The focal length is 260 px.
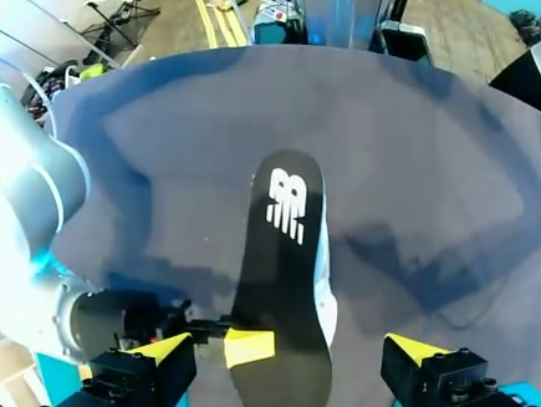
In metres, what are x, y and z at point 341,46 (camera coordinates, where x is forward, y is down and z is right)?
(0.774, -0.552, 0.229)

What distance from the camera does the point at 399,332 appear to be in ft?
1.188

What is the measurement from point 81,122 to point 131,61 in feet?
4.640

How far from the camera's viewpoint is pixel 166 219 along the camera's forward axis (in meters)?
0.464

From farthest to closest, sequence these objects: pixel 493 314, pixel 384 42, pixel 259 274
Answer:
pixel 384 42 > pixel 493 314 > pixel 259 274

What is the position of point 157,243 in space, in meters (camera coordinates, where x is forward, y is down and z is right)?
(0.462, 0.069, -0.215)

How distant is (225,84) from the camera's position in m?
0.481

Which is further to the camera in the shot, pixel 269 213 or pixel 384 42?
pixel 384 42

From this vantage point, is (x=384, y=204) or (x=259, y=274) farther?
(x=384, y=204)

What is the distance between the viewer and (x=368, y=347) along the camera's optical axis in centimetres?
36.8

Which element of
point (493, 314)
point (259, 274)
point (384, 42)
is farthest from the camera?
point (384, 42)

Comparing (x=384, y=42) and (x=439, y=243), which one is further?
(x=384, y=42)

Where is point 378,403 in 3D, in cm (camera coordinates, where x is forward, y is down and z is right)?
(34.5, 35.9, 19.4)

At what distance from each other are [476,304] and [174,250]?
0.565m

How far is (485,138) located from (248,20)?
1.575 m

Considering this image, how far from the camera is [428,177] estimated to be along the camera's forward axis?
0.390 meters

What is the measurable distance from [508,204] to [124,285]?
78.2 cm

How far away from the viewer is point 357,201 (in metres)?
0.407

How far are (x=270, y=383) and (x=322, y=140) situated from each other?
369 millimetres

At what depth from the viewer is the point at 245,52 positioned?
19.10 inches

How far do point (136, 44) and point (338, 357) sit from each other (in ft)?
7.433

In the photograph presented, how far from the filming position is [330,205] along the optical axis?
0.414 m

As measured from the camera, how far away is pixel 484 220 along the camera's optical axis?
35.9 cm
